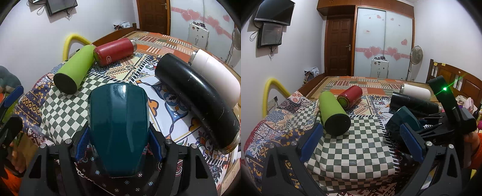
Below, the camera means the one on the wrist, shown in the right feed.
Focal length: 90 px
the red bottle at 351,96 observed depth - 30.8 centimetres
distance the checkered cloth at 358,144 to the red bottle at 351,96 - 16.4 centimetres
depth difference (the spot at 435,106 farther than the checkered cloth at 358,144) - 5.7 centimetres
